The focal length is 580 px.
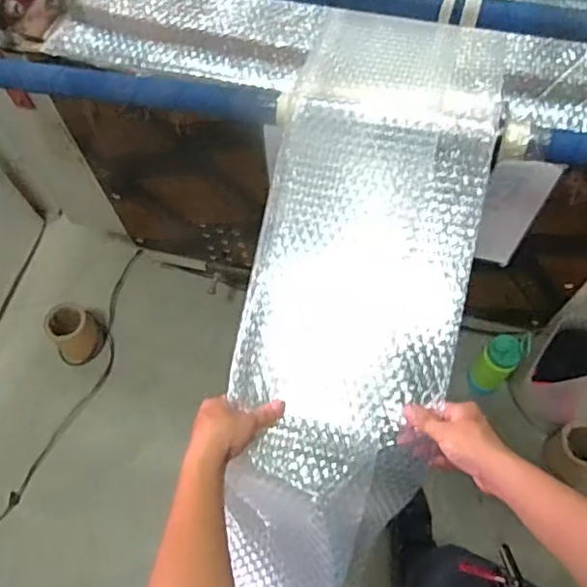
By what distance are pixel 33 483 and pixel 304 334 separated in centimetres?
101.0

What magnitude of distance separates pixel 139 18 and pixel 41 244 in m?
0.889

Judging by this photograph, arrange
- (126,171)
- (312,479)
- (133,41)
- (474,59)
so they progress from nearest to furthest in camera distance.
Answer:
1. (312,479)
2. (474,59)
3. (133,41)
4. (126,171)

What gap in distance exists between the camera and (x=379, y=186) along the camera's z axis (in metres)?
0.622

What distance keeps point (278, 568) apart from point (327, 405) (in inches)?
7.64

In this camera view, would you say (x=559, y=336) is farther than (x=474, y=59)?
Yes

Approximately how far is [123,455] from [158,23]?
98.2 cm

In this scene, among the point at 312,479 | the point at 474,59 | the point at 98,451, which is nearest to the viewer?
the point at 312,479

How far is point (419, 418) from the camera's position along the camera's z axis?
0.597m

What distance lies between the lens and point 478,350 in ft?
4.285

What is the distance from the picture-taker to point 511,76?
0.765 m

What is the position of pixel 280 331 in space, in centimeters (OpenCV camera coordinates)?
(-1.4, 4.2, 63.2)

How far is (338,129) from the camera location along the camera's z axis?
64.1cm

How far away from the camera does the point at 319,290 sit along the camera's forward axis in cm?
63.0

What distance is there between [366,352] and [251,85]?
1.361 ft

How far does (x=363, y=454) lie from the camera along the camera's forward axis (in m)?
0.602

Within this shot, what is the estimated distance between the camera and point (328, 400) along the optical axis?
0.625 metres

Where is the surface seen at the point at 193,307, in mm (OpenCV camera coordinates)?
(-253, 35, 1459)

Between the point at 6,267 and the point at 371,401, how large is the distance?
1212 mm

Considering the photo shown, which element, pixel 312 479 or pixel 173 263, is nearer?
pixel 312 479

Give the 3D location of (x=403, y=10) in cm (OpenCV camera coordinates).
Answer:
(14.0, -36.2, 73.8)

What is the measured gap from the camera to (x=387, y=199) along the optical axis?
61.9 centimetres

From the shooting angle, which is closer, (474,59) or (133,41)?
(474,59)
